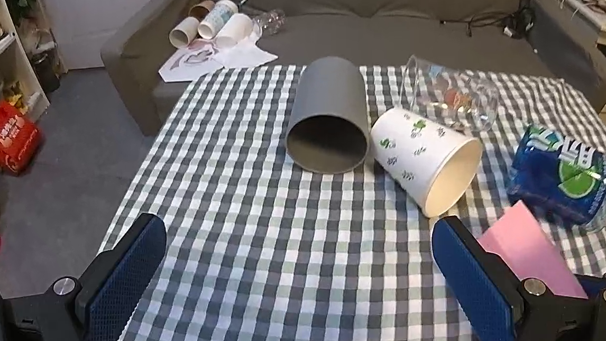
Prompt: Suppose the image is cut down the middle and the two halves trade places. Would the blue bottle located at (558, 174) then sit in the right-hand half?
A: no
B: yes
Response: A

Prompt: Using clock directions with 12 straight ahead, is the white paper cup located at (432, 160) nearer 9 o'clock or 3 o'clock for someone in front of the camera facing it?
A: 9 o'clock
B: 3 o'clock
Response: A

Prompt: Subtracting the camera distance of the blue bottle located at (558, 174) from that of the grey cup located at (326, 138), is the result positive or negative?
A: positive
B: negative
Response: A

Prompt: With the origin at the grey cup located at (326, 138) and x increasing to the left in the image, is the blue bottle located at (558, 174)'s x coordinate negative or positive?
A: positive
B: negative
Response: B

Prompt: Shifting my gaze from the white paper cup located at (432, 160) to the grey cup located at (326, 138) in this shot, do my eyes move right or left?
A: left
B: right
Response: A

